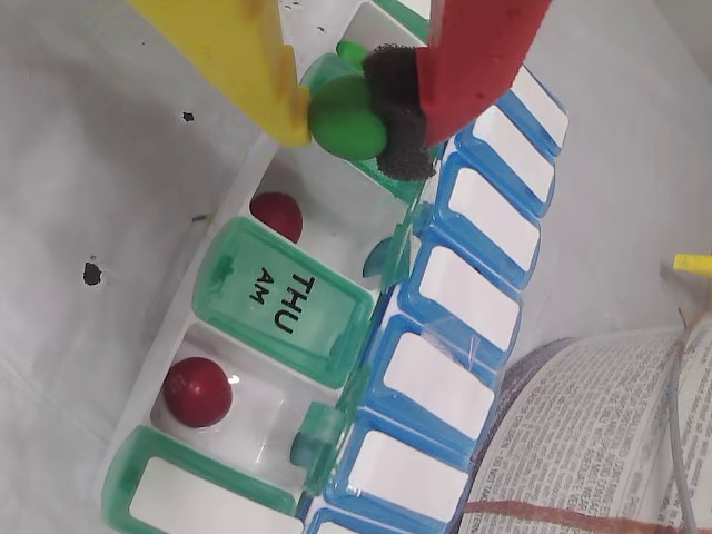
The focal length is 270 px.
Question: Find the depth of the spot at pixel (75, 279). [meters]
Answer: Approximately 0.165 m

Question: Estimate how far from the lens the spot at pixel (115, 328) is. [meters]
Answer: Approximately 0.169 m

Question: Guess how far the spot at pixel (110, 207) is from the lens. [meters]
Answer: Approximately 0.171 m

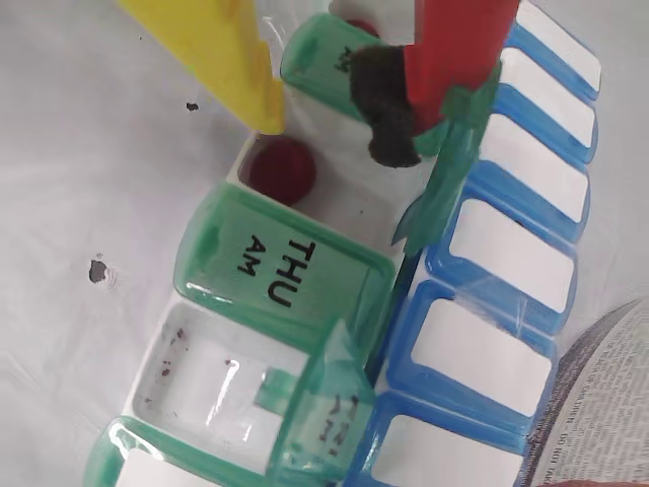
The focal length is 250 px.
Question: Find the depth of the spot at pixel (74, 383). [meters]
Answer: Approximately 0.147 m

